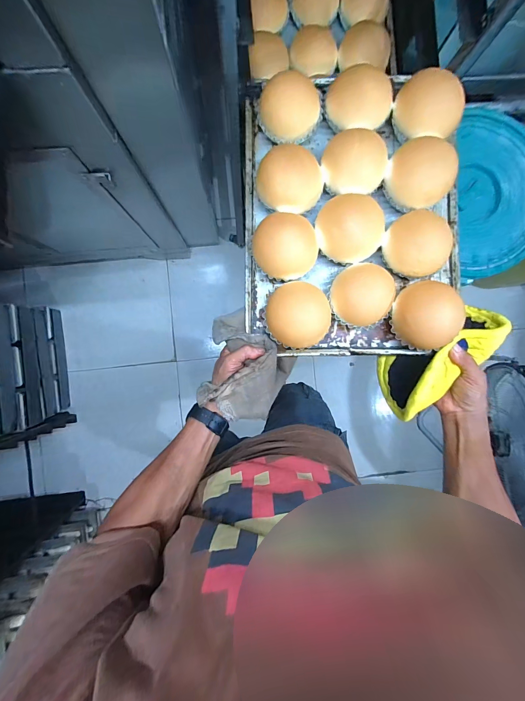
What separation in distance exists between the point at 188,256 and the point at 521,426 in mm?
1299

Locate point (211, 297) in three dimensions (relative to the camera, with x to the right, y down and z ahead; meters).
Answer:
(-0.218, -0.226, 1.285)

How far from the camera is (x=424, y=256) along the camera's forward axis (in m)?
0.42

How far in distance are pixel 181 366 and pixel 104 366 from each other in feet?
1.06

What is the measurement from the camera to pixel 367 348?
18.57 inches

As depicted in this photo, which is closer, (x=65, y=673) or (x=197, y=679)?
(x=197, y=679)

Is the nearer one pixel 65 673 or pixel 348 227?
pixel 65 673

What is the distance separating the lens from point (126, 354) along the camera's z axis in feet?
4.19

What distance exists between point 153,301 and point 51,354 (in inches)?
16.70

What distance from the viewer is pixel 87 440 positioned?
1255mm

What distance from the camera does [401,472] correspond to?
1.31 meters

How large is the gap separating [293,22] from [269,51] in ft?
0.29

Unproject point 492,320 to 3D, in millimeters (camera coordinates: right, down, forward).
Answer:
(341, -45, 445)

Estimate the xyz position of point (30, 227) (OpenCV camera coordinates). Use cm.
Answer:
(-74.6, -39.7, 96.7)

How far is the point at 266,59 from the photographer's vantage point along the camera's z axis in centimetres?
57.6

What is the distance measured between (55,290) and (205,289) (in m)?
0.61

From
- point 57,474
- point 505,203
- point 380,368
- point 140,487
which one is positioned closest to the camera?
point 140,487

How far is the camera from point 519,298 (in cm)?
134.9

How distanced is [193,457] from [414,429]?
1149 mm

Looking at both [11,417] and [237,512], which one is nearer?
[237,512]

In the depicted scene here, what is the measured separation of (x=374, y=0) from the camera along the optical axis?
0.57 metres

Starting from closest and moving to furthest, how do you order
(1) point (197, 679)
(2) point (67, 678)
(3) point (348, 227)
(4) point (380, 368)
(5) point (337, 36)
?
(1) point (197, 679), (2) point (67, 678), (3) point (348, 227), (4) point (380, 368), (5) point (337, 36)

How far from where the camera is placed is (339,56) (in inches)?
23.00
